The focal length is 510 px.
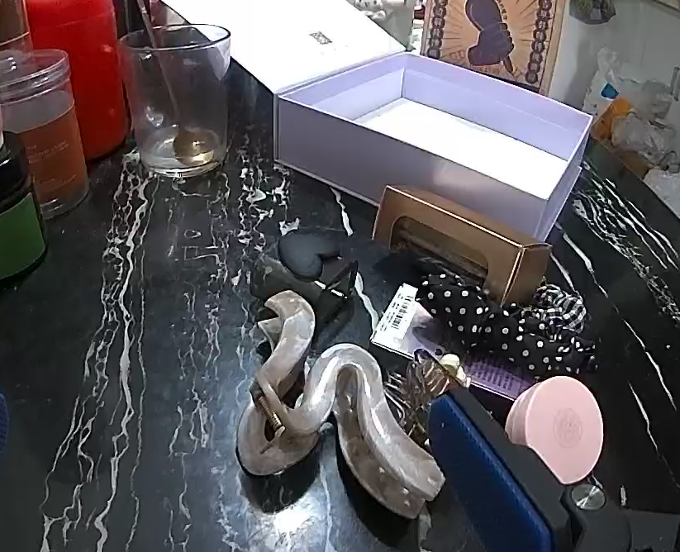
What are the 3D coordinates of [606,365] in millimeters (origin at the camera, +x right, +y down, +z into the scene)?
(154, 51, 258)

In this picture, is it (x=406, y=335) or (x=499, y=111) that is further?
(x=499, y=111)

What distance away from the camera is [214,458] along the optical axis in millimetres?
195

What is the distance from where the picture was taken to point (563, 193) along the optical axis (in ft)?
1.153

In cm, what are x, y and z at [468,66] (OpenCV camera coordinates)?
(14.2, -20.8, 48.2)

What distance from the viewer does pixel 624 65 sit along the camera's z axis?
1.846 metres

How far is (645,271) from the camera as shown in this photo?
1.084 feet

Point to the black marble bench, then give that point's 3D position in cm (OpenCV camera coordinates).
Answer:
[133, 343], at (-10.0, 3.4, 23.4)

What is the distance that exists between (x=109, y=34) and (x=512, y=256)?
0.316m

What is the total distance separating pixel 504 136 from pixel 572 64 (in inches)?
73.48

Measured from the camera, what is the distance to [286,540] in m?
0.172

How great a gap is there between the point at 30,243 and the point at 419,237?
0.725 feet

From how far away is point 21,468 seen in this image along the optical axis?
0.170 m

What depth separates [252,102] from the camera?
1.573 ft

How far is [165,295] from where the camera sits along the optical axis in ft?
0.861

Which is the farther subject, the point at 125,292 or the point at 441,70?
the point at 441,70

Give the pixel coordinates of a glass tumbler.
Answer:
(178, 99)

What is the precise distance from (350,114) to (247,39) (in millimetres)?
118

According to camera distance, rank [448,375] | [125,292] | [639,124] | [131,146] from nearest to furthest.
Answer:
[448,375]
[125,292]
[131,146]
[639,124]
